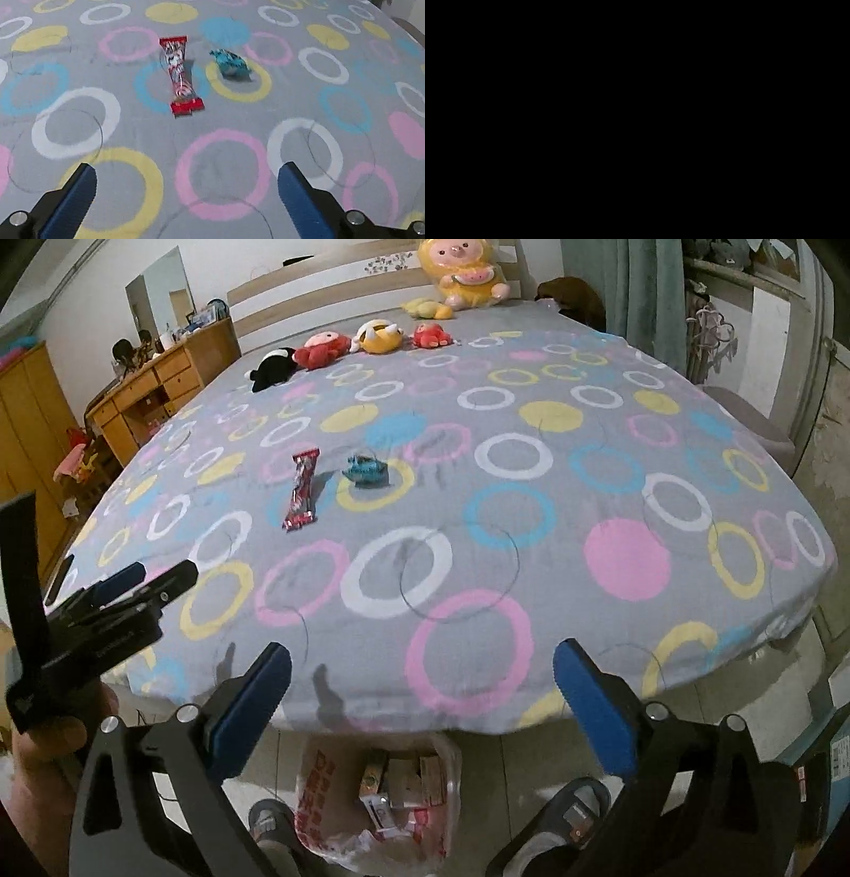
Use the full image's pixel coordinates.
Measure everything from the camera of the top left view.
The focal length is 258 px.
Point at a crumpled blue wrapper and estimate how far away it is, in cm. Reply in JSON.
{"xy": [229, 64], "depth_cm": 34.8}
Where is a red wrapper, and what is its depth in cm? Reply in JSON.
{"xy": [182, 76], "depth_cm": 31.3}
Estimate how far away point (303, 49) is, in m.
0.452
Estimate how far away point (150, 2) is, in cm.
54.7
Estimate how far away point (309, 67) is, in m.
0.407
